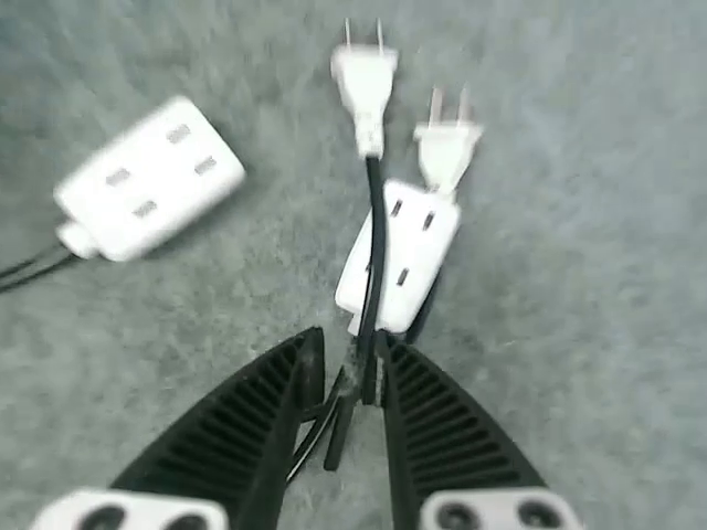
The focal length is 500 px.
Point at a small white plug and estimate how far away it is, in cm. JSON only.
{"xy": [361, 66], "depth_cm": 18.7}
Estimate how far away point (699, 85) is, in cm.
25.8
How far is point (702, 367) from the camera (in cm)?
26.5
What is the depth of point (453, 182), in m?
0.203
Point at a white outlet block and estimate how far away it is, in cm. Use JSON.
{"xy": [423, 220], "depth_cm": 18.0}
